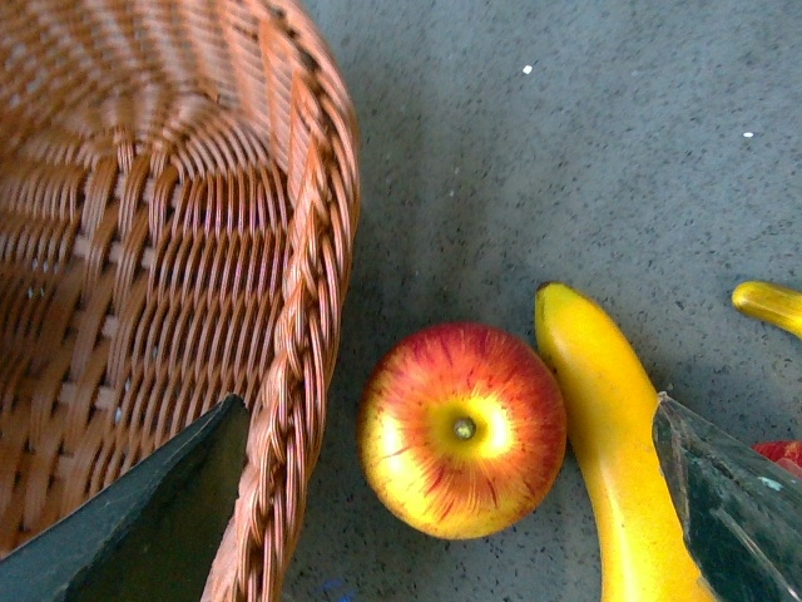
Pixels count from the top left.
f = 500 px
From the gripper's perspective, how far above or below its aim is the wicker basket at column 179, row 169 (mm)? Up by 9 mm
need to line the fingers up with the wicker basket, which way, left or right? Left
In the approach direction, what's the distance between the fingertips and the wicker basket (mm)? 157 mm
